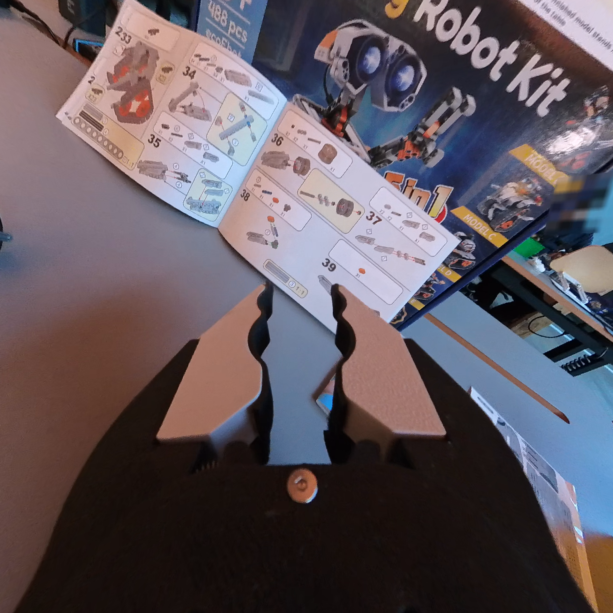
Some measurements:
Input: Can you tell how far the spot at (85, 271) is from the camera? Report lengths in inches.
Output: 6.4 in, roughly.
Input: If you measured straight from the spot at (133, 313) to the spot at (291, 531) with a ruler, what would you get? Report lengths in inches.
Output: Close to 6.3 in.
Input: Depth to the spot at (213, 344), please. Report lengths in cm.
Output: Its depth is about 9.1 cm.
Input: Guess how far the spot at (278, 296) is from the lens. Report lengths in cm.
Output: The spot at (278, 296) sits about 23.3 cm away.
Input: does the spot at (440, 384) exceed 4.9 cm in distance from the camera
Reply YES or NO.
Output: YES.
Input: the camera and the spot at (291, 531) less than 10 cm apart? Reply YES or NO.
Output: YES.
